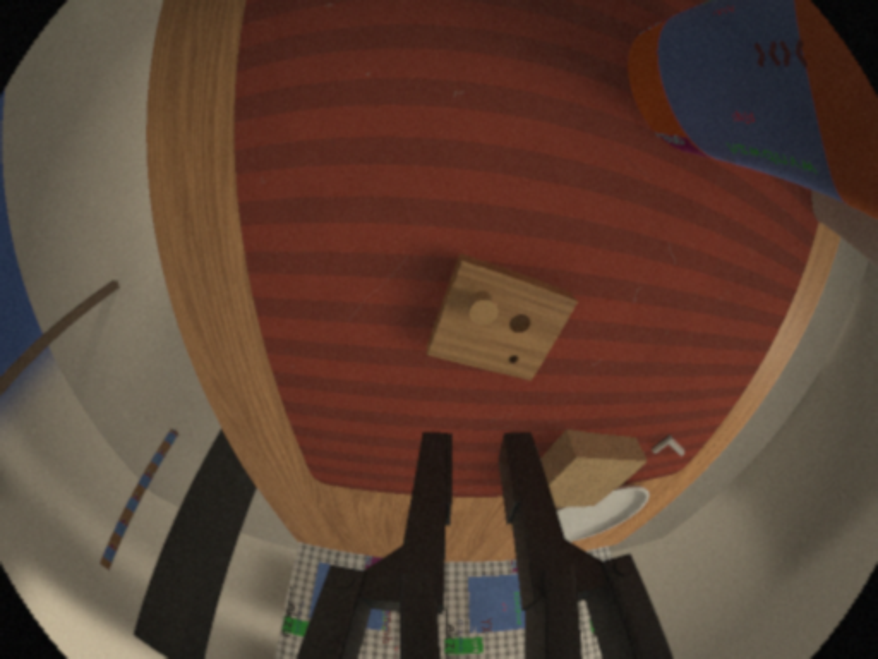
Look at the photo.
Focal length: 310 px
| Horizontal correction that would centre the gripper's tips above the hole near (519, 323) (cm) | 2.9 centimetres |
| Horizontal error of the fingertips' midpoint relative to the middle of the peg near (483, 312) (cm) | 1.4 centimetres |
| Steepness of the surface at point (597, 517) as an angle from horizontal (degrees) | 2 degrees |
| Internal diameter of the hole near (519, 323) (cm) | 1.1 centimetres |
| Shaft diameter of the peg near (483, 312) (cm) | 1.3 centimetres |
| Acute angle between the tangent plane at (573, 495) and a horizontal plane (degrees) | 0 degrees |
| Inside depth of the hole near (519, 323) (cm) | 0.6 centimetres |
